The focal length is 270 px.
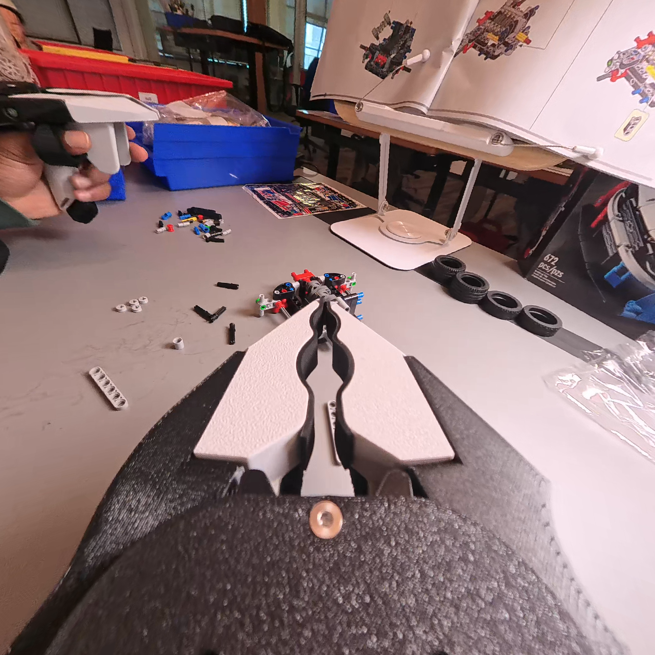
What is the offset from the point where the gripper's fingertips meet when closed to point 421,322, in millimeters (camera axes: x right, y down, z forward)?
(105, 9, 155)

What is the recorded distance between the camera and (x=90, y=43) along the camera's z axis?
4.650m

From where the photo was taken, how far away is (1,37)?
1.593 ft

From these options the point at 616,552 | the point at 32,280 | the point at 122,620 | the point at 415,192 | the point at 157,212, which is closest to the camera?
the point at 122,620

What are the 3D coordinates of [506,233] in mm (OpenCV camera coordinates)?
(1191, -627, 1833)

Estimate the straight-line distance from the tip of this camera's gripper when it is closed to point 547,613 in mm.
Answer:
130

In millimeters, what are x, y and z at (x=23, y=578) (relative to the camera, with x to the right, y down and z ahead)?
(-141, 116, 127)

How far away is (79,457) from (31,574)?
0.054m

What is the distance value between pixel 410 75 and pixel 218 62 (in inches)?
184.73

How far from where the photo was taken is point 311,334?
0.105 metres

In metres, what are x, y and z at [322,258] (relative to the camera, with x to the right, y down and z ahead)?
(-0.007, -0.096, 0.385)

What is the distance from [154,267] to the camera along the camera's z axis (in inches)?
12.64

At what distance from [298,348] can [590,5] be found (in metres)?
0.410

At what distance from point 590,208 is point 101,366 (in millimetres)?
541

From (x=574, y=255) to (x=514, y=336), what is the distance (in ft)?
0.528

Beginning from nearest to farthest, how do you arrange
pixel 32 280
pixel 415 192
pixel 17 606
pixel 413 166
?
1. pixel 17 606
2. pixel 32 280
3. pixel 413 166
4. pixel 415 192

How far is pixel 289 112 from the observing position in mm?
3350

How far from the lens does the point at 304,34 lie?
4.615 meters

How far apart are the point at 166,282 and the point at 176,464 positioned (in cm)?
29.2

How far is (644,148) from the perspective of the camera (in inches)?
9.99

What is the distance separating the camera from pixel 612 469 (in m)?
0.204

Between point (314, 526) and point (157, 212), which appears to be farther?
point (157, 212)

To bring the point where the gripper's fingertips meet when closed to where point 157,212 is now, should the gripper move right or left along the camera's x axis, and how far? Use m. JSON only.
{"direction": "left", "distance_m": 0.266}

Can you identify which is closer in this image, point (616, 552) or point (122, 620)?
point (122, 620)

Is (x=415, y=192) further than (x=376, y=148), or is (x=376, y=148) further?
(x=415, y=192)

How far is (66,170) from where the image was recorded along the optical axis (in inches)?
10.73

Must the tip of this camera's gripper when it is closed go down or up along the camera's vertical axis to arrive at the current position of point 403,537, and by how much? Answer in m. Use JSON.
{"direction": "down", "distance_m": 0.051}
